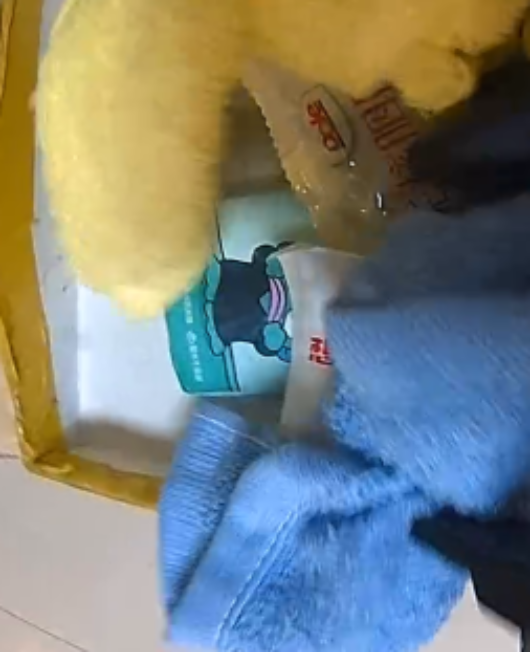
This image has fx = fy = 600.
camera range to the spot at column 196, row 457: 15.7 cm
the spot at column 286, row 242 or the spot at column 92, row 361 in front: The spot at column 286, row 242
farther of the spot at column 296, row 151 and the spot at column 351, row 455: The spot at column 296, row 151
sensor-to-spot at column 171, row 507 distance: 15.3 cm
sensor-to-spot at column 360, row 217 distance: 14.2 cm
